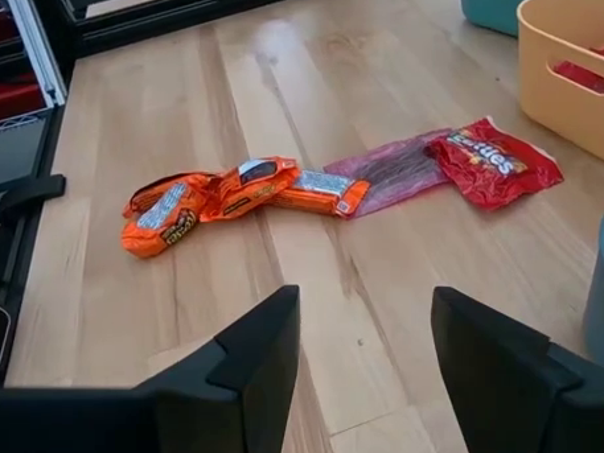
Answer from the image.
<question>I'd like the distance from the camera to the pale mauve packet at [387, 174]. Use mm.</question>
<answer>Depth: 323 mm.</answer>
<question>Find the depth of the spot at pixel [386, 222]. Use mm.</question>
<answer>The camera is 300 mm from the spot at pixel [386, 222].</answer>
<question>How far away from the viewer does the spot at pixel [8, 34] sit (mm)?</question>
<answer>The depth is 584 mm.</answer>
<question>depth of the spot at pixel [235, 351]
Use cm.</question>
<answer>It's about 7.0 cm away.</answer>
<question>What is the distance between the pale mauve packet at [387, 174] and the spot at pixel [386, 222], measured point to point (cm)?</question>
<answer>Around 4.3 cm.</answer>
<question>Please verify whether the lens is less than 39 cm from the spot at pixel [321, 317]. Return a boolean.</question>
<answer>true</answer>
